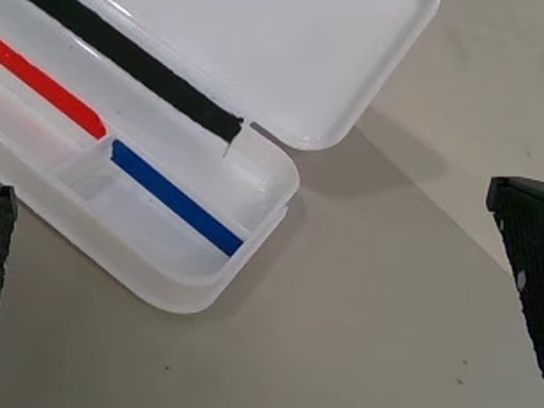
Check whether the distance from the camera to pixel (184, 207) is below 0.44 m. Answer yes or no.
=> Yes.
quick check: pixel (161, 16) or pixel (27, 172) closer to cam?
=> Pixel (27, 172).
What's the camera-distance offset of pixel (532, 39) beyond pixel (537, 110)?
=> 0.077 m.
Can you estimate how far pixel (184, 207) is from pixel (27, 172)?
=> 0.057 m.
